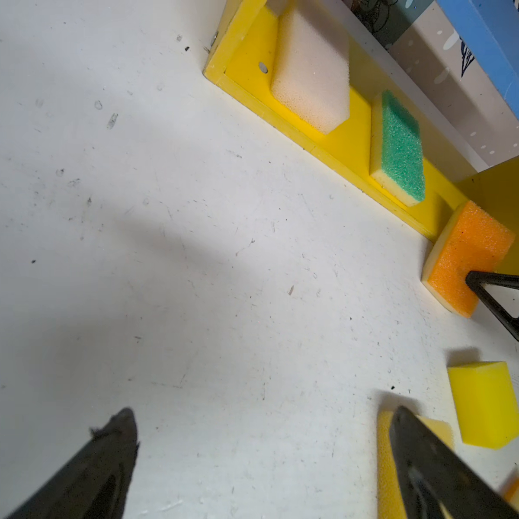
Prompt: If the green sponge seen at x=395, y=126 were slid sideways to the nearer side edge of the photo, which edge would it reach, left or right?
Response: Right.

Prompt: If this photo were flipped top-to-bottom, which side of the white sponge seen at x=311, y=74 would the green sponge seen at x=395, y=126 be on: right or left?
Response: Right.

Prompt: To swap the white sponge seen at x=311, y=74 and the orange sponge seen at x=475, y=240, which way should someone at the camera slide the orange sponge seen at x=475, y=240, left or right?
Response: Left.

